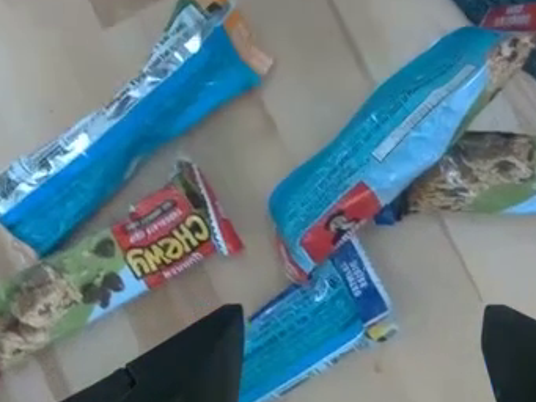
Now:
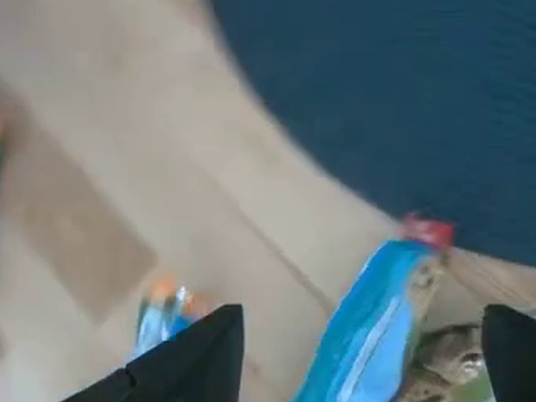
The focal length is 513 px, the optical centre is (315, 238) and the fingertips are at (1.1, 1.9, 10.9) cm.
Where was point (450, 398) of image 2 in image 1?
[474, 194]
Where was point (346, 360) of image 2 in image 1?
[400, 112]
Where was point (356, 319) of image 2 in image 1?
[422, 75]
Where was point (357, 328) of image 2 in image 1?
[421, 85]
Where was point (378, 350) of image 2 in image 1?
[438, 109]
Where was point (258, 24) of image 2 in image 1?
out of view
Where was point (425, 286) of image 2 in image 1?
[508, 59]
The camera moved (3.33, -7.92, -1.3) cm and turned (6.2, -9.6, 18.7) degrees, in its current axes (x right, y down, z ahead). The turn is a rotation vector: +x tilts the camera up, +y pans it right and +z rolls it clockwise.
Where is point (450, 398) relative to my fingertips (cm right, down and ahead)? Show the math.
Match in image 1: (474, 194)
Lens distortion: small
Without the rotation = (474, 194) rotated by (-6.2, 9.6, -18.7) degrees = (556, 182)
Shift in y = 182 − 398 = -216 px
Pixels from centre = 182 − 238 = -56 px
Depth = (focal length × move down − pixels from centre × move ahead) ÷ shift = (513 × (-7.92) − (-56) × (-1.3)) ÷ (-216) = (-4062.96 − 72.8) ÷ (-216) = -4135.76 ÷ (-216) = 19.1 cm
Right of the camera = (x − centre x) × depth ÷ focal length = (450 − 315) × 19.1 ÷ 513 = 5.0 cm
Down from the camera = (y − centre y) × depth ÷ focal length = (398 − 238) × 19.1 ÷ 513 = 6.0 cm
From the fingertips = (right, down, depth) − fingertips = (5.0, 6.0, 19.1) − (1.1, 1.9, 10.9) = (3.9, 4.1, 8.2) cm
Between the fingers? no
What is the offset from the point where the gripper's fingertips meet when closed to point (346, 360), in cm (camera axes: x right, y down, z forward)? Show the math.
Match in image 1: (400, 112)
Lens distortion: small
Without the rotation = (400, 112) rotated by (-6.2, 9.6, -18.7) degrees = (450, 131)
Shift in y = 131 − 360 = -229 px
Pixels from centre = 131 − 238 = -107 px
Depth = (focal length × move down − pixels from centre × move ahead) ÷ shift = (513 × (-7.92) − (-107) × (-1.3)) ÷ (-229) = (-4062.96 − 139.1) ÷ (-229) = -4202.06 ÷ (-229) = 18.3 cm
Right of the camera = (x − centre x) × depth ÷ focal length = (346 − 315) × 18.3 ÷ 513 = 1.1 cm
Down from the camera = (y − centre y) × depth ÷ focal length = (360 − 238) × 18.3 ÷ 513 = 4.4 cm
From the fingertips = (right, down, depth) − fingertips = (1.1, 4.4, 18.3) − (1.1, 1.9, 10.9) = (0.0, 2.5, 7.4) cm
Between the fingers? no
